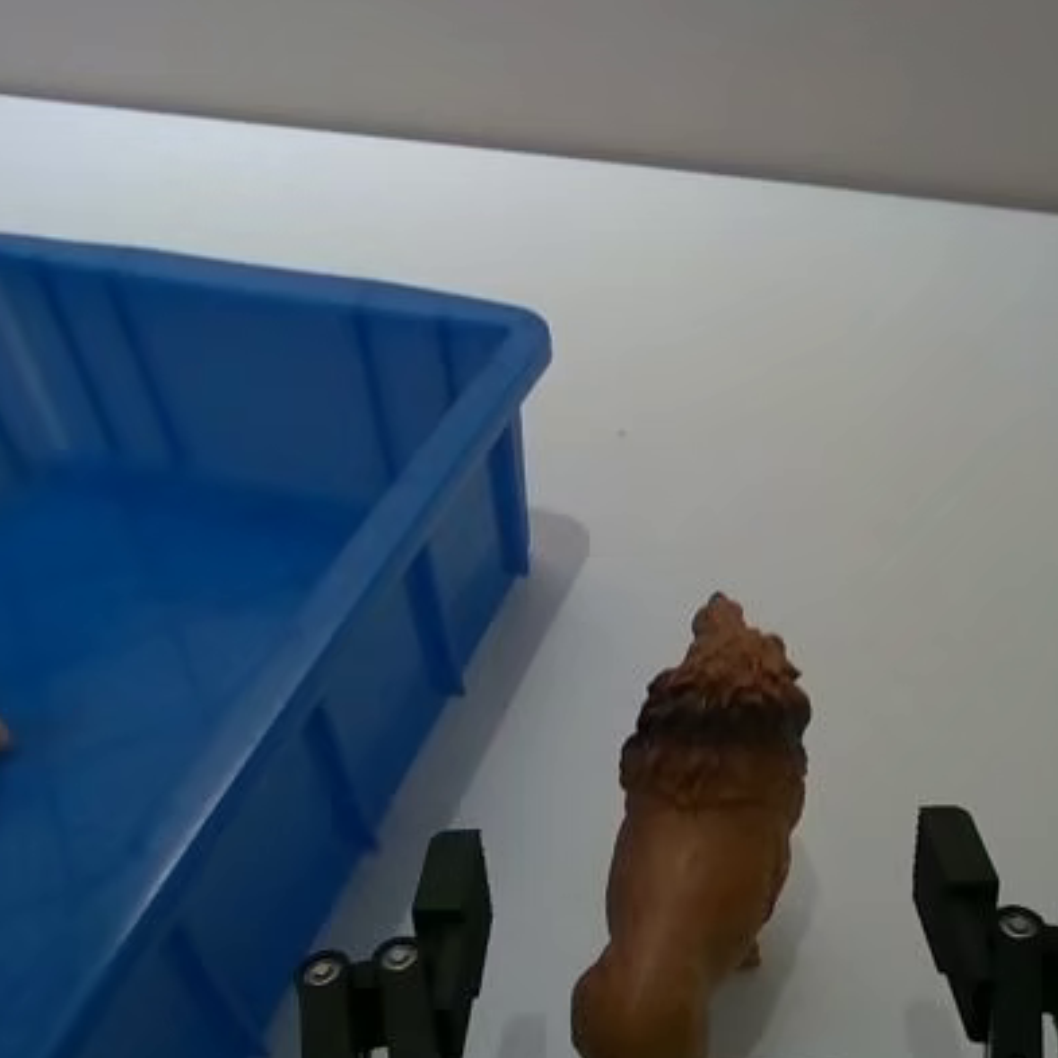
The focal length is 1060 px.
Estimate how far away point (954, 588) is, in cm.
30.6
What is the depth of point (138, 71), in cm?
54.2
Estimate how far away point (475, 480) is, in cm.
25.4
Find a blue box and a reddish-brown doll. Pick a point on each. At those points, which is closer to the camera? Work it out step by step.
Blue box: at (354, 308), depth ≈ 26.9 cm
Reddish-brown doll: at (703, 822), depth ≈ 18.0 cm
Compare the depths: 18.0 < 26.9
Answer: reddish-brown doll
